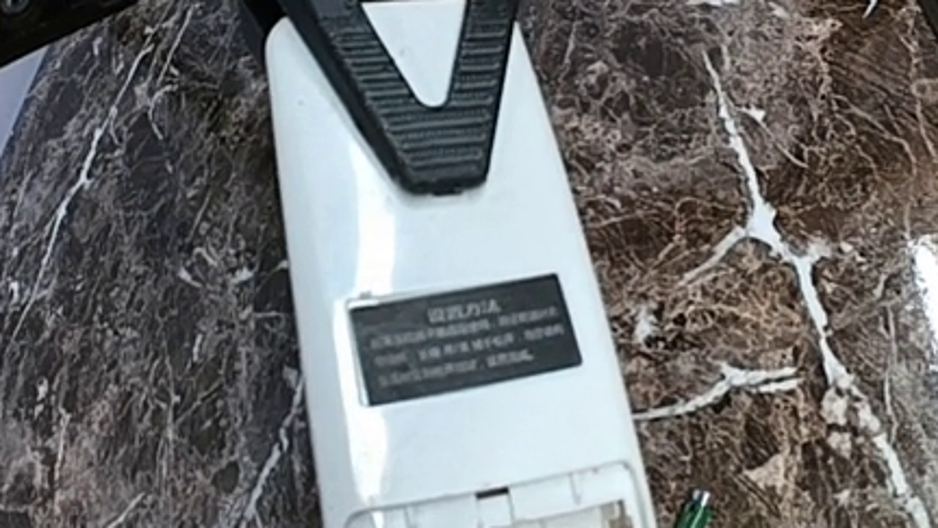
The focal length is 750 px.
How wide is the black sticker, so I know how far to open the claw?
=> About 16 mm.
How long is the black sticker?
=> around 35 mm
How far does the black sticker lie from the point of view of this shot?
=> The camera is 120 mm from the black sticker.
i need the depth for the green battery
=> 230 mm, roughly.
